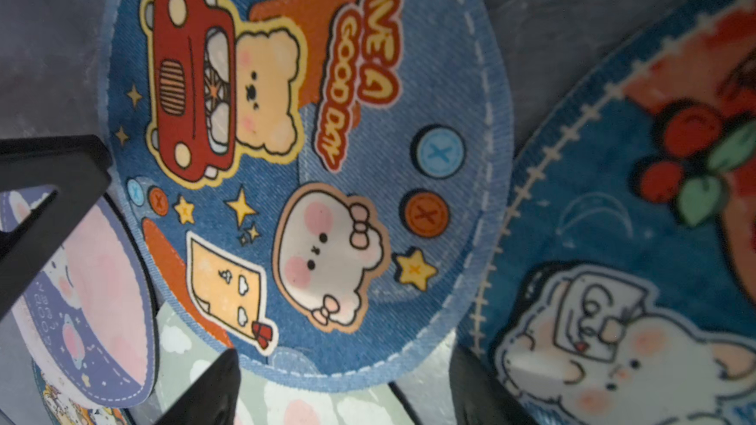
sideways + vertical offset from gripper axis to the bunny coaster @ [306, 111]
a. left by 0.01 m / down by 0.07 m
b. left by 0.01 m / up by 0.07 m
b
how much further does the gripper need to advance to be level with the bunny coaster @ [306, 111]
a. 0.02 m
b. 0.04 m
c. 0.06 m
b
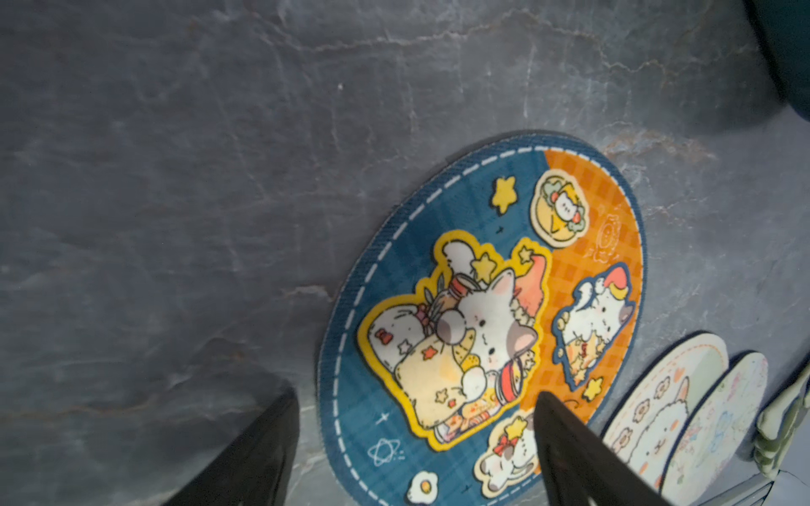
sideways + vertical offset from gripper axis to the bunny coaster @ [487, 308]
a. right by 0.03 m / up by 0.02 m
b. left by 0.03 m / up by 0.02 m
a
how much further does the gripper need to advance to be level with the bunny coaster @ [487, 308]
0.03 m
